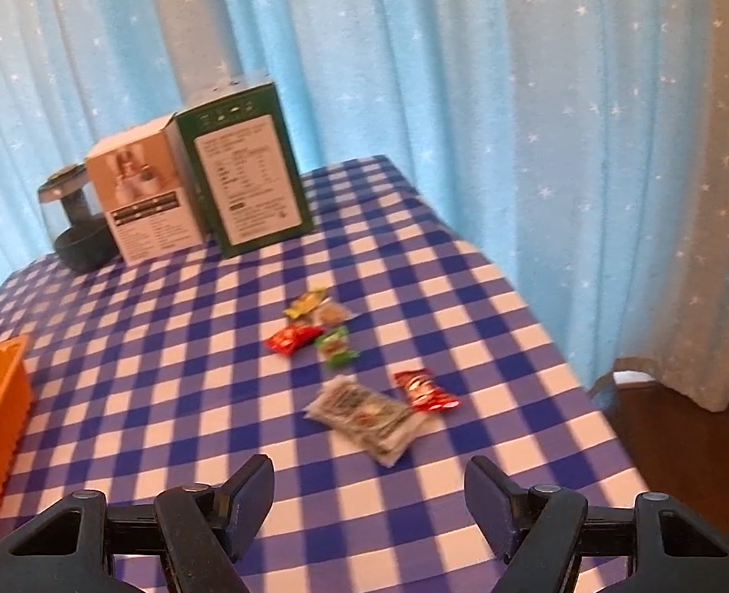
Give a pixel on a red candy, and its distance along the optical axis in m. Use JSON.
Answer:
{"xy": [427, 391], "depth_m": 0.357}

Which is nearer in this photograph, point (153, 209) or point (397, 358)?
point (397, 358)

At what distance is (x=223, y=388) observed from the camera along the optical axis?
434 mm

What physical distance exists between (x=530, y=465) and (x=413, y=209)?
1.349 feet

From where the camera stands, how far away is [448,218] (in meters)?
0.991

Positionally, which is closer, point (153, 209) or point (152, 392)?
point (152, 392)

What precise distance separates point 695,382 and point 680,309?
0.759 feet

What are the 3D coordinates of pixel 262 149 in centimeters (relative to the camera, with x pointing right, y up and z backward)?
(-12.3, 18.0, -57.6)

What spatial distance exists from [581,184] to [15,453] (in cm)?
98.2

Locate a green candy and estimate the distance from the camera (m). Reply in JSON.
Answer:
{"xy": [338, 346], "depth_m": 0.434}

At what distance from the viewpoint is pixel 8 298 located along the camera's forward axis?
0.739 m

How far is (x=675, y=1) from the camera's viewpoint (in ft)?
2.170

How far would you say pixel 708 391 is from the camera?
1.093 meters

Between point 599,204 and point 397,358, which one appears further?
point 599,204

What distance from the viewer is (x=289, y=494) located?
1.073 feet

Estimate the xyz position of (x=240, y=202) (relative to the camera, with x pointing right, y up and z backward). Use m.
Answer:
(-0.155, 0.120, -0.604)

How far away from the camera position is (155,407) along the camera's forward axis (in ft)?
1.412

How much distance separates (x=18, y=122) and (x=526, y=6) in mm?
1072

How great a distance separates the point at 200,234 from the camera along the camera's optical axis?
2.300ft

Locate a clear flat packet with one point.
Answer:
[366,414]
